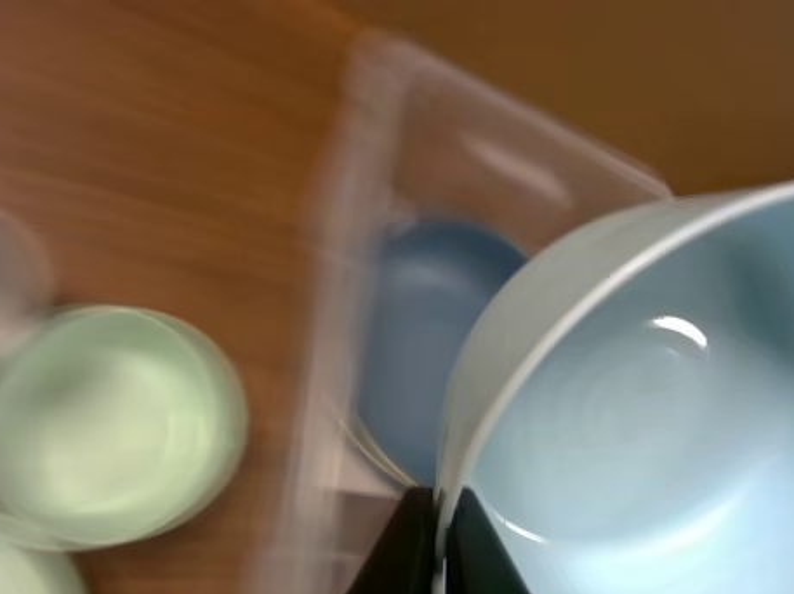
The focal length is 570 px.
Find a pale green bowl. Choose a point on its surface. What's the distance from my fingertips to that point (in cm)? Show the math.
Where the fingertips would meet: pixel (437, 514), depth ≈ 9.5 cm
Pale green bowl: pixel (89, 435), depth ≈ 31.4 cm
Forward = object depth - fingertip depth = 31.4 - 9.5 = 21.9 cm
Right of the fingertips ≈ -19.7 cm
Down from the fingertips ≈ 3.4 cm
Distance = sqrt(forward^2 + right^2 + down^2) = sqrt(21.9^2 + (-19.7)^2 + 3.4^2) = 29.7 cm
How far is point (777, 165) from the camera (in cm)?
64.0
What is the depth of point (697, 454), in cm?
13.7
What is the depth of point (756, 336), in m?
0.131
